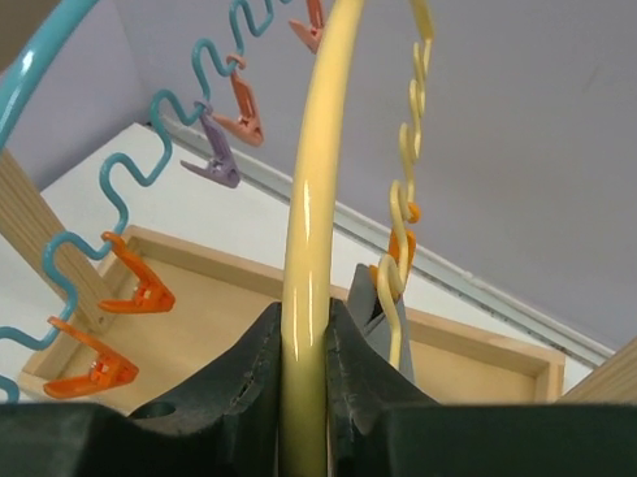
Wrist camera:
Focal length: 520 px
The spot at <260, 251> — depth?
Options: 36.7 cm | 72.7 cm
72.7 cm

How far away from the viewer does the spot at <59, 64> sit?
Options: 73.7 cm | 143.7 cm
73.7 cm

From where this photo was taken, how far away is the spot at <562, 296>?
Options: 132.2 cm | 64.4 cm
64.4 cm

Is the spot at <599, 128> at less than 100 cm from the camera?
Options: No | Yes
Yes

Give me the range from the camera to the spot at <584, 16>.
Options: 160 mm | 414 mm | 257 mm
414 mm

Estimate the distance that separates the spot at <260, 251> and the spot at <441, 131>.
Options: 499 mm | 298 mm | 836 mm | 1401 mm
298 mm

